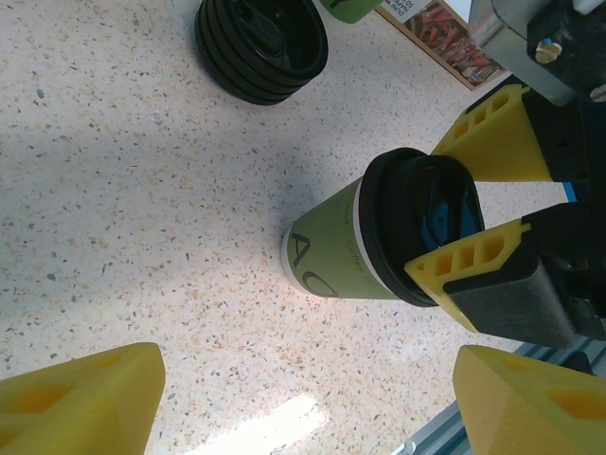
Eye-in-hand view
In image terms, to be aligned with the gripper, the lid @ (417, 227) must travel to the left.
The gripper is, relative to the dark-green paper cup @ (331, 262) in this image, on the left.
